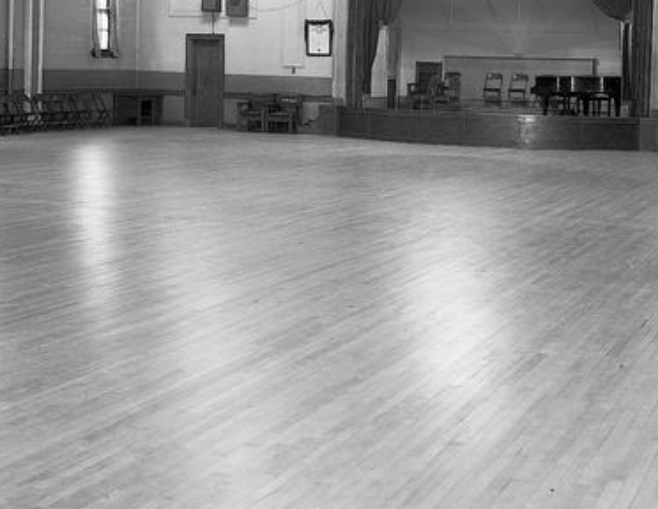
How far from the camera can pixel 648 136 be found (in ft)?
64.8

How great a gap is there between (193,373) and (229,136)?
15513 mm

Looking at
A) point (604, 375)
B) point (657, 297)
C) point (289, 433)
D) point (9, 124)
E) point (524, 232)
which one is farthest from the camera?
point (9, 124)

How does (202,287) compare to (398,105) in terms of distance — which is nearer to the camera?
(202,287)

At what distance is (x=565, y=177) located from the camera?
14.5 metres

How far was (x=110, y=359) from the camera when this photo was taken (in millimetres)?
5412

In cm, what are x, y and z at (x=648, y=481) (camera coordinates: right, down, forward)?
(89, 64, 390)

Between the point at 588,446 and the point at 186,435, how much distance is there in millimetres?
1234

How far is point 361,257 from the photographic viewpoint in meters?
8.31

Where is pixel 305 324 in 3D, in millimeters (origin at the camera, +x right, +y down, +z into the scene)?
(-106, 310, 6208)

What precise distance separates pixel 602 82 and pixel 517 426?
17614 mm

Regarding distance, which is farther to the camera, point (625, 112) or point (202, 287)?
point (625, 112)

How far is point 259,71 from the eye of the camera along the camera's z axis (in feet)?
75.0

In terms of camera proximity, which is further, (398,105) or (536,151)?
(398,105)

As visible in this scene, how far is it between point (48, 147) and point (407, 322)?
11826 millimetres

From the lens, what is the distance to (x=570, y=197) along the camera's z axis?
1238 cm

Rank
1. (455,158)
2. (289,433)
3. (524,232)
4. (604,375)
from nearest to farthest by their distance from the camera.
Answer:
(289,433) < (604,375) < (524,232) < (455,158)

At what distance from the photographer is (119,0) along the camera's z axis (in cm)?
2333

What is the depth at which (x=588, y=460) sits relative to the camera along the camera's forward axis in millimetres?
4106

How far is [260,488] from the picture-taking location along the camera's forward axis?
3786 mm

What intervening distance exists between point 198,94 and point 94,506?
20.2m

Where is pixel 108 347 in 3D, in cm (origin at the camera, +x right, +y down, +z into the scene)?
(-89, 37, 564)

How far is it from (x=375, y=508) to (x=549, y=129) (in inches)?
650
